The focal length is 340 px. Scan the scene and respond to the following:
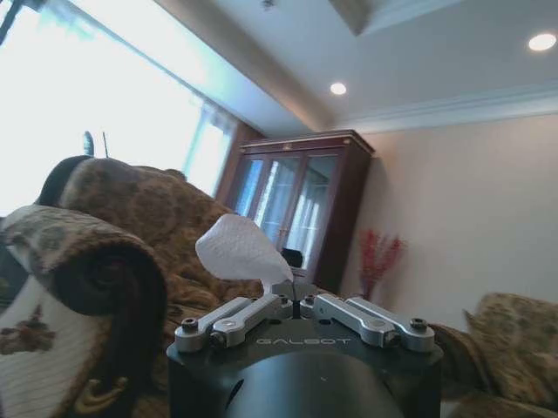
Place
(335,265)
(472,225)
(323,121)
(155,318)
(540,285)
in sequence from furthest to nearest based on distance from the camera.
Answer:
(323,121) → (335,265) → (472,225) → (540,285) → (155,318)

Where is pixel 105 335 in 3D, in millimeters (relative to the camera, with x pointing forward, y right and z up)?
(805, -402, -297)

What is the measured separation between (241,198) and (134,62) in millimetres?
1640

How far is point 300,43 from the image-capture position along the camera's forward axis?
2.609m

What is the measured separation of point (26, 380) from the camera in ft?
2.920

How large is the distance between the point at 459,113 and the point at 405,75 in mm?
519

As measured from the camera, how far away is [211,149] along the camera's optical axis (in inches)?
145.07

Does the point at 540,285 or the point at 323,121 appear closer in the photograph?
the point at 540,285

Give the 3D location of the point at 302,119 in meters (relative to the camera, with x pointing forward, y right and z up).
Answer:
(3.373, 0.268, 0.909)

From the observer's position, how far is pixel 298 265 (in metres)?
2.752

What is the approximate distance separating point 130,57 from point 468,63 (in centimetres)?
272.1

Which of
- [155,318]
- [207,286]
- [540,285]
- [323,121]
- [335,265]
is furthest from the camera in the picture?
[323,121]

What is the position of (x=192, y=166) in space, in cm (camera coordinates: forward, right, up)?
(354.9, -86.1, 46.5)

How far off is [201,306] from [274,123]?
8.788ft

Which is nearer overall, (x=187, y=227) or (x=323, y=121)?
(x=187, y=227)

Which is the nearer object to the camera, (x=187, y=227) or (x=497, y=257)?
(x=187, y=227)

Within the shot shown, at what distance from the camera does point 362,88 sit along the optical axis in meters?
2.926

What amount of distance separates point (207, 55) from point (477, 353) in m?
2.677

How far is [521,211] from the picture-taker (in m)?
2.157

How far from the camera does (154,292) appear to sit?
84.8 cm

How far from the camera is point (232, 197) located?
379.3 cm

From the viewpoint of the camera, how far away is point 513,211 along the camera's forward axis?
2.187 metres

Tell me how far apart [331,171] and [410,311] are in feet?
4.072
